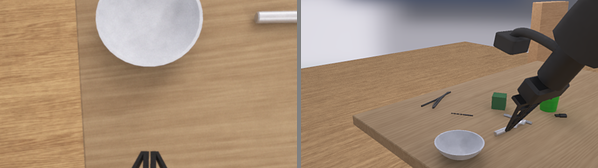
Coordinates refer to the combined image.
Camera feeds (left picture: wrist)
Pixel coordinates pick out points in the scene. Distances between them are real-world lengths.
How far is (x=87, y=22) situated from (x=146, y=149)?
15.4 centimetres

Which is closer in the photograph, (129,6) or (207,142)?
(207,142)

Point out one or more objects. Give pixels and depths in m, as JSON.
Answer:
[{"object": "bowl", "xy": [149, 24], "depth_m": 0.262}]

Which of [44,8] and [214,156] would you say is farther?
[44,8]

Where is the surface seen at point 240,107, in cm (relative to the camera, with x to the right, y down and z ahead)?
(9.5, 2.4, 24.4)

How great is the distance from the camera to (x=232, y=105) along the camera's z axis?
0.245m

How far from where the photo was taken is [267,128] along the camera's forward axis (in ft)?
0.784

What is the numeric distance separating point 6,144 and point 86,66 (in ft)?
3.533

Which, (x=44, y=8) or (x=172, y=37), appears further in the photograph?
(x=44, y=8)

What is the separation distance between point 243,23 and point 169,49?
90 mm

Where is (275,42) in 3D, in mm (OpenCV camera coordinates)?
(140, -46, 260)

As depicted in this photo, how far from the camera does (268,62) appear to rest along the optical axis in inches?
10.03

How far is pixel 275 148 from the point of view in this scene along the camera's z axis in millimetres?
234

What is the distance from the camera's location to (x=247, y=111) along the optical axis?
0.243 m

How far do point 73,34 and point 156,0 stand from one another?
104.5cm

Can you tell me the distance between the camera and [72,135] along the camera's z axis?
1.110 m

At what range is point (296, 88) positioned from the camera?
0.813 ft

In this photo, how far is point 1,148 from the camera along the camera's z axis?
110.2cm
